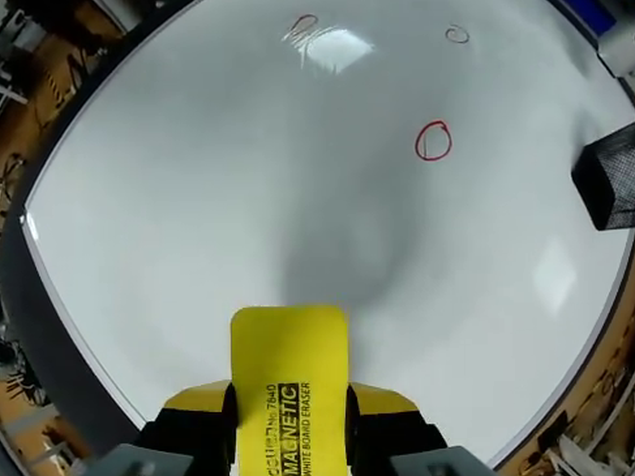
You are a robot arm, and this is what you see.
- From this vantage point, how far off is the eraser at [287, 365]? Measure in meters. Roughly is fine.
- Around 0.09m.
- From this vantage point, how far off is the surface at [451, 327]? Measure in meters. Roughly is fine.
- Around 0.17m.
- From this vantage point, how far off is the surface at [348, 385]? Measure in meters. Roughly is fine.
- Around 0.09m.
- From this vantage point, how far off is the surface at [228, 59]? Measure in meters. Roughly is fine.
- Around 0.20m.
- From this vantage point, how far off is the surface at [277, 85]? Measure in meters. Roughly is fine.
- Around 0.20m.
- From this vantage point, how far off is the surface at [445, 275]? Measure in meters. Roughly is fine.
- Around 0.18m.
